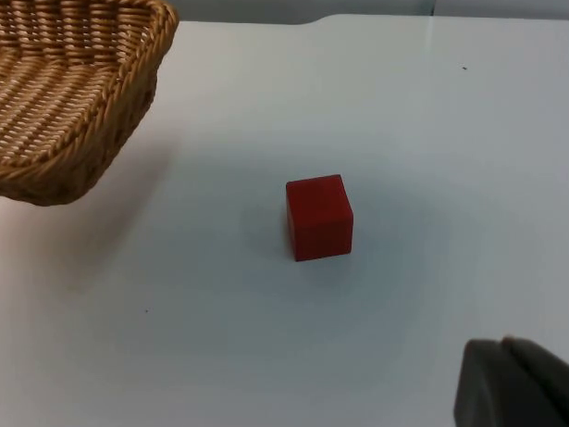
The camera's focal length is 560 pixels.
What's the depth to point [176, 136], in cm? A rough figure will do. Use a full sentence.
The camera depth at point [176, 136] is 61 cm.
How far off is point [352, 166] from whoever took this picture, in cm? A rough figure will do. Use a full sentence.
The camera sees point [352, 166] at a depth of 57 cm.
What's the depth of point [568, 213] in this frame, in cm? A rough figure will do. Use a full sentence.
Looking through the camera, point [568, 213] is about 52 cm away.
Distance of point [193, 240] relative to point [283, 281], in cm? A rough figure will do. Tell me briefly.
Straight-line distance, point [283, 281] to point [193, 240]: 9 cm.
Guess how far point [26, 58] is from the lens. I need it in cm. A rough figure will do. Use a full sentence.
The estimated depth of point [26, 58] from the camera is 53 cm.
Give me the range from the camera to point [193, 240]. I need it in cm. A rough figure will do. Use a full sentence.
In camera coordinates, point [193, 240] has a depth of 51 cm.
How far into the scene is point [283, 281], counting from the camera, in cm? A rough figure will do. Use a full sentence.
In camera coordinates, point [283, 281] has a depth of 48 cm.
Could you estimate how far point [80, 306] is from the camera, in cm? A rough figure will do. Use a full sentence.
From where the picture was taken, point [80, 306] is about 47 cm away.
